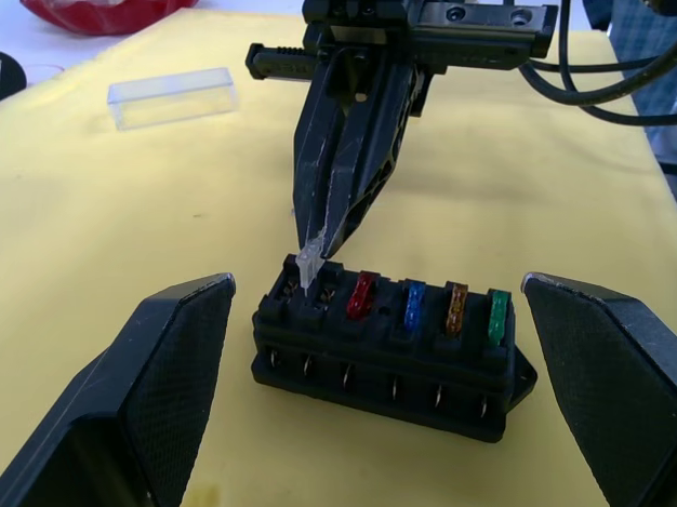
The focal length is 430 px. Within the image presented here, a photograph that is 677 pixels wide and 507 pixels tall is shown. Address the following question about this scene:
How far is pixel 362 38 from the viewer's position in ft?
0.506

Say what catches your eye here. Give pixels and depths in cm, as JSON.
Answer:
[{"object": "pale grey fuse", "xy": [308, 268], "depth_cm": 15.8}]

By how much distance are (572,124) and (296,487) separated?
303 millimetres

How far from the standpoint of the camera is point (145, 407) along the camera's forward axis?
6.1 cm

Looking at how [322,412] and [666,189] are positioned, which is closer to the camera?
[322,412]

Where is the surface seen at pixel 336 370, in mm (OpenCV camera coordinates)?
(0, 43, 158)

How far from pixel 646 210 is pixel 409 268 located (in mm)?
146

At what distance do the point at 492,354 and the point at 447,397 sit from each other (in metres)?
0.024

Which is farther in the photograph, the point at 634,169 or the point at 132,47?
the point at 132,47

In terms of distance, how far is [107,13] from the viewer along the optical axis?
519mm

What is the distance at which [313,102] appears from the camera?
0.513 ft

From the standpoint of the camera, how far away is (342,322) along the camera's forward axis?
0.152m

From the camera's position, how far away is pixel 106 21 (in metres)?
0.524

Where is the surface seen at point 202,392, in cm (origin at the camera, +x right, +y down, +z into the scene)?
(-2.6, 2.7, 8.2)

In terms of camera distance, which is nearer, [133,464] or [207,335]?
[133,464]

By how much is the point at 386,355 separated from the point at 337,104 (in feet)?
0.294

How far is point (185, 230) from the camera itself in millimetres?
242

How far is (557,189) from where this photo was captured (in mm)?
256
